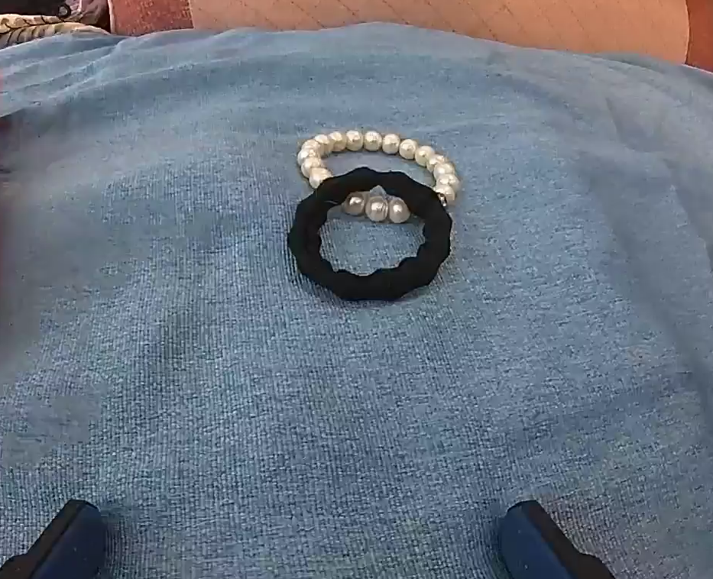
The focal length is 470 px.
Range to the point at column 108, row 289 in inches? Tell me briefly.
Maybe 5.5 inches.
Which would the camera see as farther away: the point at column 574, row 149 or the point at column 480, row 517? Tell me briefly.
The more distant is the point at column 574, row 149.
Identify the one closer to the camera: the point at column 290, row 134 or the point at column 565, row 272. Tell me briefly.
The point at column 565, row 272 sits closer.
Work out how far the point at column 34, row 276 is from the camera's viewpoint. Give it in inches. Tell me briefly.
Somewhere near 5.6 inches.
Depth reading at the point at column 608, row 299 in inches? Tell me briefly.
About 6.1 inches from the camera.
